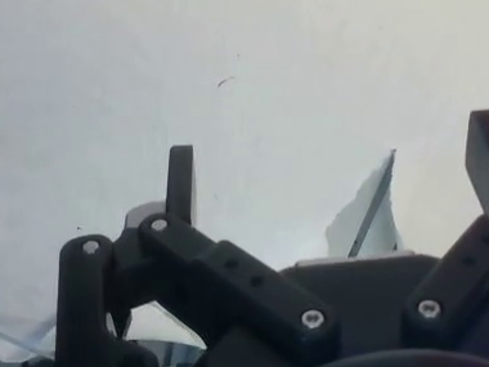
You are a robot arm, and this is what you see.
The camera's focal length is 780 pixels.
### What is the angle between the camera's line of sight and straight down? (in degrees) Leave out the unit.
46

